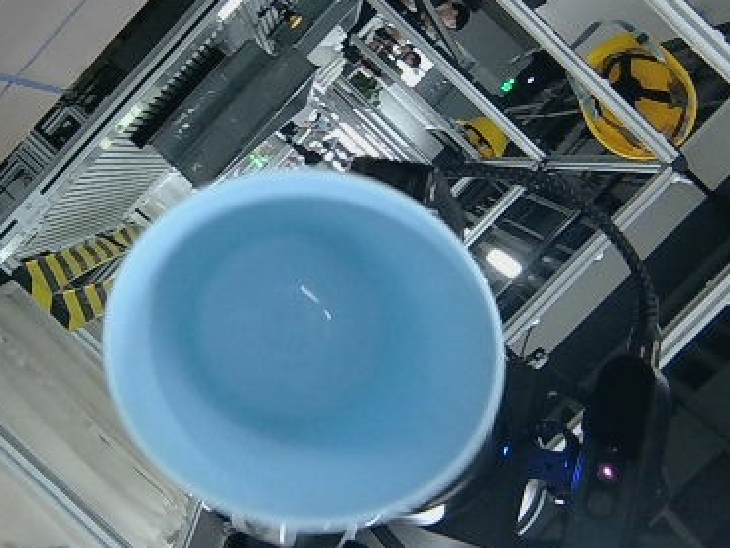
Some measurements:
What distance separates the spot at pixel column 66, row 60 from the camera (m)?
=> 1.225 meters
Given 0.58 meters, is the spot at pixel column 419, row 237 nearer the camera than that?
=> Yes
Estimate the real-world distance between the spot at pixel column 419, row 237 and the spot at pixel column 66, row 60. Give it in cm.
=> 108.6 centimeters
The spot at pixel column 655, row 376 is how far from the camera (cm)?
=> 35.8 centimeters
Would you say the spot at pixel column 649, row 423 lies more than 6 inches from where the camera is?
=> Yes
